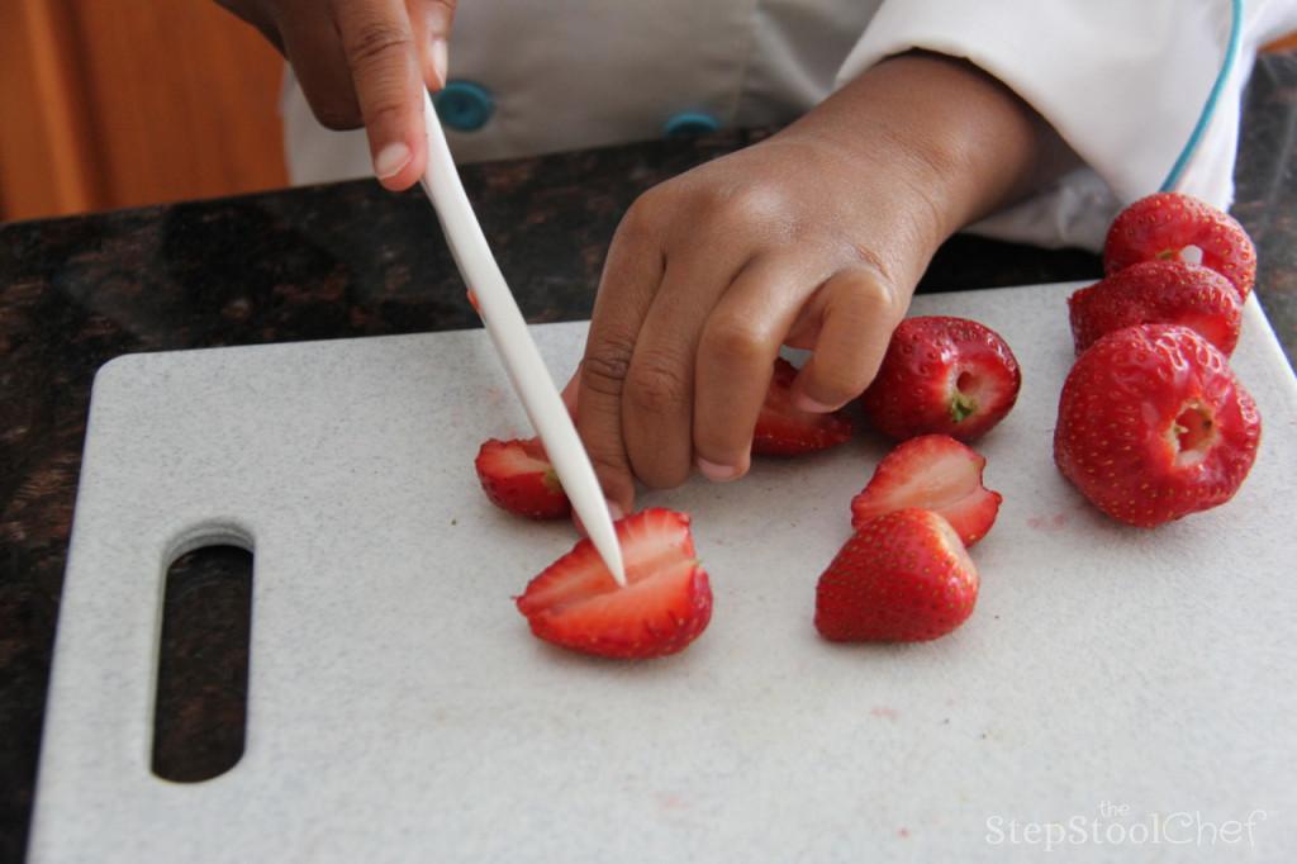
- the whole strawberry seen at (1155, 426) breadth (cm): 4
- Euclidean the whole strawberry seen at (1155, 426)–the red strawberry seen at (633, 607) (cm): 12
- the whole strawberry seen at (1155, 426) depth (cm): 46
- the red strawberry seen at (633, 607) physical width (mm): 38
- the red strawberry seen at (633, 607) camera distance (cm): 44
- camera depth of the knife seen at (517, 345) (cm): 47
